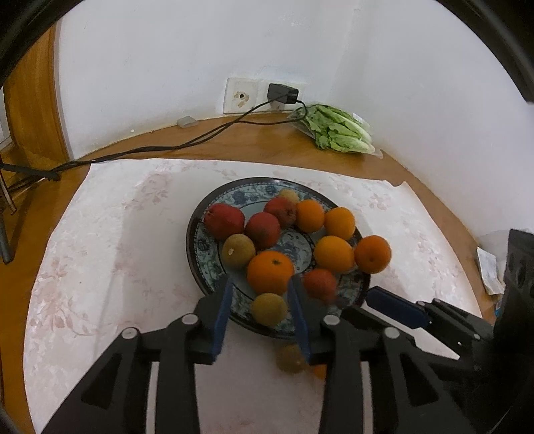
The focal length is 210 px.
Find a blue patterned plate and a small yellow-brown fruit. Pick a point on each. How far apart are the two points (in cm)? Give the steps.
Blue patterned plate: pixel (200, 256), depth ≈ 15.6 cm
Small yellow-brown fruit: pixel (269, 309), depth ≈ 12.3 cm
Difference in the image plane ≈ 6.0 cm
Depth difference = 15.6 - 12.3 = 3.3 cm
Total distance = √(difference in the image plane² + depth difference²) = √(6.0² + 3.3²) = 6.8 cm
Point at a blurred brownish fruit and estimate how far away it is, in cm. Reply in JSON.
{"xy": [290, 359], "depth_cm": 11.3}
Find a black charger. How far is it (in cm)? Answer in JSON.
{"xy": [282, 93], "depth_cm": 39.6}
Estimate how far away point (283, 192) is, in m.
0.211
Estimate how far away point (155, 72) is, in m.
0.241
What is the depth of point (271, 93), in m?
0.419
